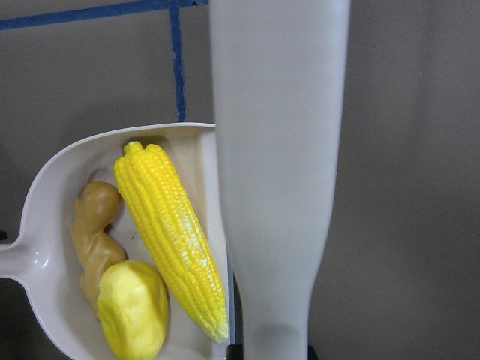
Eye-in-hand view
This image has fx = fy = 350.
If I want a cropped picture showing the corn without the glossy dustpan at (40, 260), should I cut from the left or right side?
left
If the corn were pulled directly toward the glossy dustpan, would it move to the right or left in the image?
left
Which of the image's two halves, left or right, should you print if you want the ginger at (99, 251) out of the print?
right
